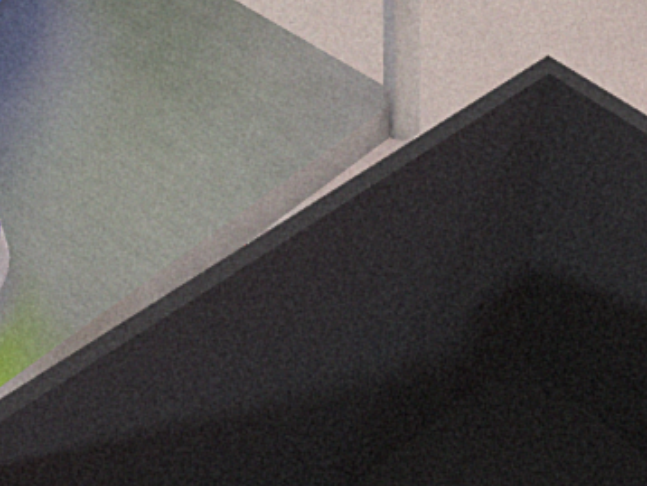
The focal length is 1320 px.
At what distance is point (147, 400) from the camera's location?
303 millimetres

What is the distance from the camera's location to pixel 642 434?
393 millimetres

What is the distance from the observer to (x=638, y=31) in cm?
54.2

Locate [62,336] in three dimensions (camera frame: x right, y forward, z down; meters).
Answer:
(-0.084, 0.424, 0.030)

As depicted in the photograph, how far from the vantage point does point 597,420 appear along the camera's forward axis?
408mm

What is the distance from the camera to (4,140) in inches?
19.35

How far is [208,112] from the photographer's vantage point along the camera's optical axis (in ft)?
1.628

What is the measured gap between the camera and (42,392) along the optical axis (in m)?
0.277

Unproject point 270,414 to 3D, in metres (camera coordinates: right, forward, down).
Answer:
(-0.014, 0.343, 0.045)

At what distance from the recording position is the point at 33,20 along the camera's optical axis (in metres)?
0.542

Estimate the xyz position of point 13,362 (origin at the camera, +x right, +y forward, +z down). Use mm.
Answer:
(-99, 417, 38)

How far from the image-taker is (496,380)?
0.420 m
